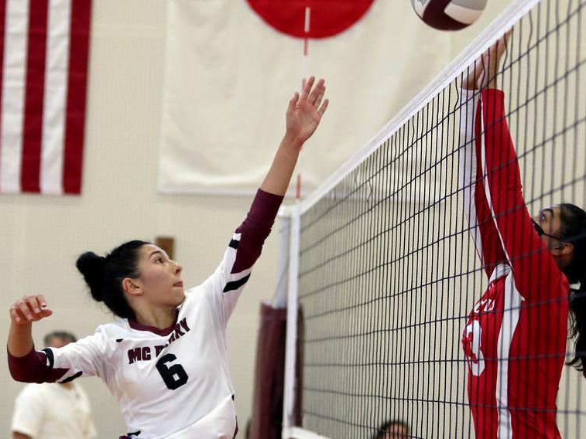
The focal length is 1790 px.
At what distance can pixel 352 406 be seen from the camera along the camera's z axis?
9030 millimetres

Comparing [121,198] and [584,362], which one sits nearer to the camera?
[584,362]

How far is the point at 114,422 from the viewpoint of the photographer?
1449 cm

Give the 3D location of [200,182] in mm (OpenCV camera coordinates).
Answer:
(-775, -313, 14928)

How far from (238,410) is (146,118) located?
8.43 feet

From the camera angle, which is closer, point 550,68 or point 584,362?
point 584,362

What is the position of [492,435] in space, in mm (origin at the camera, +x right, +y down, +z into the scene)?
(590, 639, 5291)

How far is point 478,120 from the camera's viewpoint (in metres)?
5.78

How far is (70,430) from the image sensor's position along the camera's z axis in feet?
41.9

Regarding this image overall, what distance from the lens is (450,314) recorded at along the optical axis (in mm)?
13866

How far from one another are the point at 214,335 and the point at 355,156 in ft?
9.21

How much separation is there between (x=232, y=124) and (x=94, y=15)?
149 centimetres

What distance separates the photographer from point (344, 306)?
35.4 ft

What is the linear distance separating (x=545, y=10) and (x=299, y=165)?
2656 mm

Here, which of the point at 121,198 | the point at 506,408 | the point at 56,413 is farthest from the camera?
the point at 121,198

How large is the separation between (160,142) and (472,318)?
9635mm

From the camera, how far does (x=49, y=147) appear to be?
14.8m

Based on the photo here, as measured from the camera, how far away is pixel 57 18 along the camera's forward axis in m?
14.9

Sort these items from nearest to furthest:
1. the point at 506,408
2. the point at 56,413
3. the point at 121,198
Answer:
the point at 506,408, the point at 56,413, the point at 121,198

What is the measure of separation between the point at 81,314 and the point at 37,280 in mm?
465

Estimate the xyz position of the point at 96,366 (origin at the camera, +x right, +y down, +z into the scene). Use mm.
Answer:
(-684, 513, 6225)

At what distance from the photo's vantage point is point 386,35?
15104 mm
